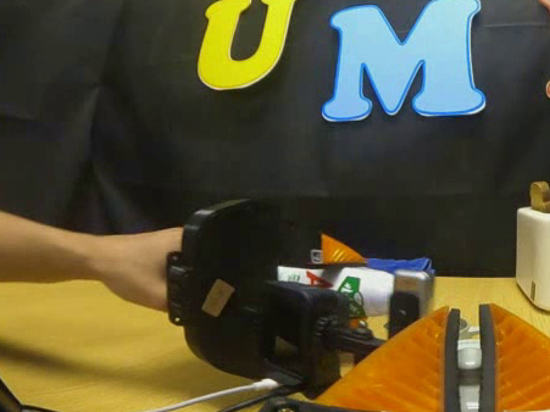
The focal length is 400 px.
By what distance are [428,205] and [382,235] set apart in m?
0.130

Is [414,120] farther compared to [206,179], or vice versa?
[206,179]

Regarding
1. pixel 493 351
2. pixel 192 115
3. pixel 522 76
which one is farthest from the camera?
pixel 192 115

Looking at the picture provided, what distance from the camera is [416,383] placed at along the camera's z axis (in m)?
0.093

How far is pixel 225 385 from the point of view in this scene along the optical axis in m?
0.357

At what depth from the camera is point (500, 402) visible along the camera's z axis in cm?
7.4

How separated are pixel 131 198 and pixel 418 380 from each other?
1.071 meters

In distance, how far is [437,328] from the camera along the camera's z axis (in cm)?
12.2

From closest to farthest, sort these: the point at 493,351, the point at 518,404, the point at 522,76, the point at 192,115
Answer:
the point at 518,404
the point at 493,351
the point at 522,76
the point at 192,115

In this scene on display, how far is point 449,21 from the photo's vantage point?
26.39 inches

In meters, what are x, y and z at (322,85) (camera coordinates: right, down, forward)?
(0.096, -0.300, 0.825)

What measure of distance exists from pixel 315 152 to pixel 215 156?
0.279m

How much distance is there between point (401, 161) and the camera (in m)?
0.750

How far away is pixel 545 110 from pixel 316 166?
1.666 feet

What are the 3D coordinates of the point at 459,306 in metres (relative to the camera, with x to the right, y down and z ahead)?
(0.270, 0.189, 0.543)

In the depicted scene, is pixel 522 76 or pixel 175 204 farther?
pixel 175 204

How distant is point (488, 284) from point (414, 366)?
651 mm

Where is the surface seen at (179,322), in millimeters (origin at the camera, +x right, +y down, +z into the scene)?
(-61, 73, 208)

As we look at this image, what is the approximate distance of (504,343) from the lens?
0.101 meters

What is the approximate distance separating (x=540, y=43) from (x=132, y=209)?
112.2cm

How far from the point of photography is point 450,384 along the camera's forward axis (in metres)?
0.087

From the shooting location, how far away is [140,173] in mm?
1058

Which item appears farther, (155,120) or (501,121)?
(155,120)
